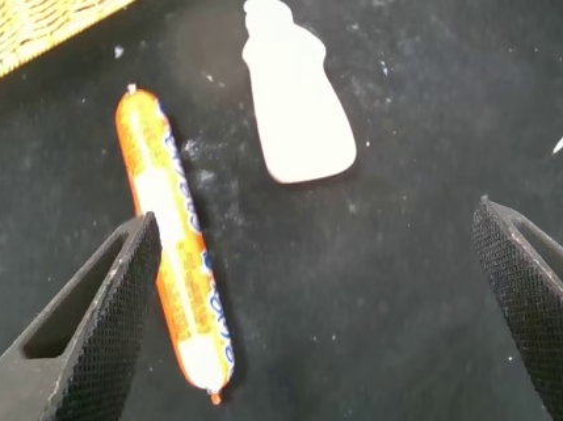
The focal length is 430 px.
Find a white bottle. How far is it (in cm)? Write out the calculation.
Position in the image: (309, 146)
Edge pixels: (253, 95), (328, 80)
Size in the image = √((328 − 253)² + (95 − 80)²) = 76 px
Physical size ≈ 4.7 cm
Distance from the camera = focal length × physical size / size in the image = 430 × 4.7 / 76 = 26.6 cm
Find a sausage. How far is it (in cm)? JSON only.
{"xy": [187, 286], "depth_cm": 21.3}
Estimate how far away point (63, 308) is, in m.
0.08
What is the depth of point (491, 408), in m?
0.26
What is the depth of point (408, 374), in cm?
25.2
